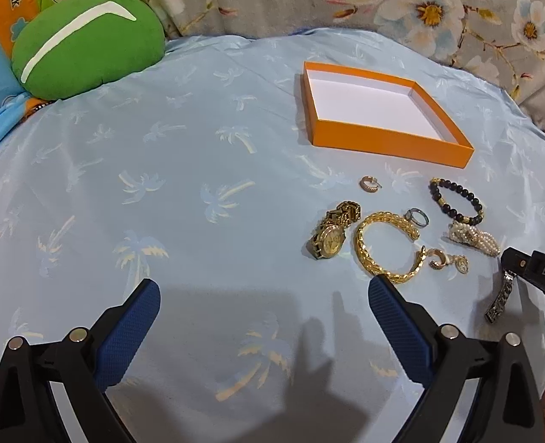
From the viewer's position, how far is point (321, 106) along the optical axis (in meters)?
0.319

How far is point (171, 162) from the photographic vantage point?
0.229 metres

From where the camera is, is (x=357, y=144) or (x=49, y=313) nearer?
(x=49, y=313)

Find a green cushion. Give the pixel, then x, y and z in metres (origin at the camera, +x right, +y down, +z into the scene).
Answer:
(84,46), at (-0.358, -0.327, 0.313)

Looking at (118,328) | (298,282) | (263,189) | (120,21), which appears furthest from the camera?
(120,21)

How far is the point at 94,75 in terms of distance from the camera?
13.79 inches

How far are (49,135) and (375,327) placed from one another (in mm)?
437

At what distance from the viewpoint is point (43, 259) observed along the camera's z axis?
14.6 cm

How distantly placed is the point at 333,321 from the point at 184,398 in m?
0.096

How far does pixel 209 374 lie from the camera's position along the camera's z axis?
0.396ft

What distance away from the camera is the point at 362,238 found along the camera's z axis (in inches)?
7.00

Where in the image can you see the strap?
(500, 303)

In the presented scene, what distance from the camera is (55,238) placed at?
0.161 m

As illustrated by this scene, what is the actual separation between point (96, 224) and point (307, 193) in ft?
0.575

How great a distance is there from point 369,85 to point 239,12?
331 millimetres

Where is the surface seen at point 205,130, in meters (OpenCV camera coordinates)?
(-0.073, -0.098, 0.266)

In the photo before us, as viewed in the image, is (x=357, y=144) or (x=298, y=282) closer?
(x=298, y=282)

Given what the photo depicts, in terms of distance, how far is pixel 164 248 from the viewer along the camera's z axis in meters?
0.169

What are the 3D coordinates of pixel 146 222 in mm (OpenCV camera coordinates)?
(-95, 2, 181)

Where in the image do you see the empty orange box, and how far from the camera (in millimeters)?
[389,139], 244 millimeters
